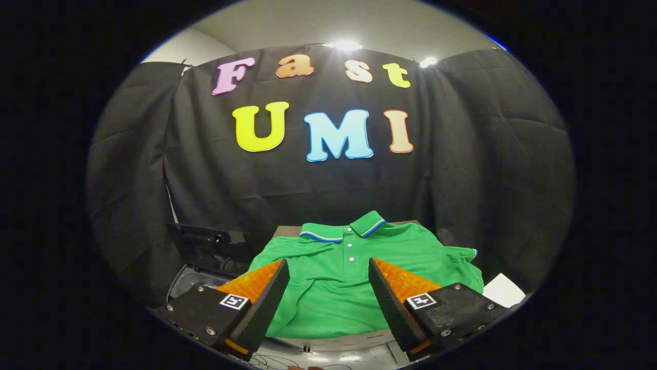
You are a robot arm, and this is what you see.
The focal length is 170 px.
Prompt: Kindly provide the distance between the surface at (331, 229) and the dark raised lid at (205, 246). Use centimeters.
Response: 42.3 cm.

Prompt: What depth does the camera see the surface at (360, 243) at? Use centimeters.
Response: 32.7 cm.

Prompt: How far off is the dark raised lid at (205, 246) from whoever took this picture? Use centimeters.
Response: 40.1 cm.

Prompt: In this picture, how far from the camera is the blue-and-white trimmed collar at (327, 234)? Use centimeters.
Response: 35.5 cm.

Prompt: How far into the scene is the surface at (217, 142), counting from the camera? Use centimeters.
Response: 76.0 cm.

